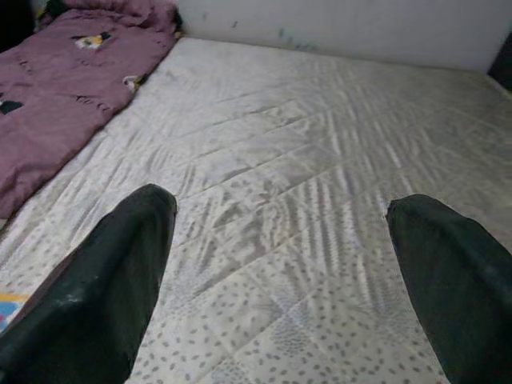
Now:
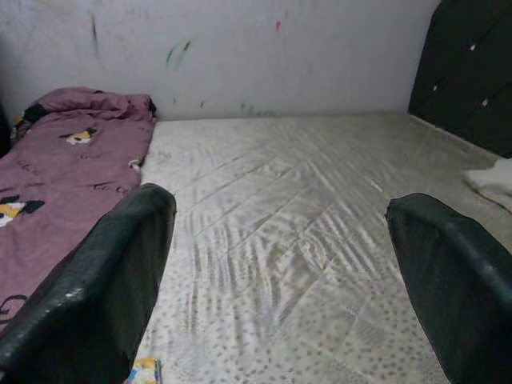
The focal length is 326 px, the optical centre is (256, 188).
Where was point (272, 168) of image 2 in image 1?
[280, 113]
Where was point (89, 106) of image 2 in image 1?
[110, 8]
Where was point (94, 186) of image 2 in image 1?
[78, 98]
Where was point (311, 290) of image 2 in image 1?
[249, 267]
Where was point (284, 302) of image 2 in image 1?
[211, 273]
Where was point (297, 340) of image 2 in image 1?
[201, 321]
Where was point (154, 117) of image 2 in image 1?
[178, 31]
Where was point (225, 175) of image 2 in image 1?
[223, 111]
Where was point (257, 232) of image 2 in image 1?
[223, 184]
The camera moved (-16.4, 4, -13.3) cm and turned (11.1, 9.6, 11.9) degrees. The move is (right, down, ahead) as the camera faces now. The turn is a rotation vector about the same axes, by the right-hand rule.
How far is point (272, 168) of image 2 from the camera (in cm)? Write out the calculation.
Match in image 1: (280, 113)
Lens distortion: small
Corrected for the turn = (280, 113) rotated by (-11.1, -9.6, -11.9) degrees = (216, 179)
Shift in x = 216 − 272 = -56 px
Pixels from centre = 216 − 256 = -40 px
Depth = (focal length × move right − pixels from centre × move ahead) / shift = (326 × (-16.4) − (-40) × (-13.3)) / (-56) = (-5346.4 − 532) / (-56) = -5878.4 / (-56) = 105.0 cm
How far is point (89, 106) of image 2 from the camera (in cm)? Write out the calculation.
Match in image 1: (110, 8)
Lens distortion: small
Corrected for the turn = (110, 8) rotated by (-11.1, -9.6, -11.9) degrees = (24, 109)
Shift in x = 24 − 89 = -65 px
Pixels from centre = 24 − 256 = -232 px
Depth = (focal length × move right − pixels from centre × move ahead) / shift = (326 × (-16.4) − (-232) × (-13.3)) / (-65) = (-5346.4 − 3085.6) / (-65) = -8432 / (-65) = 129.7 cm
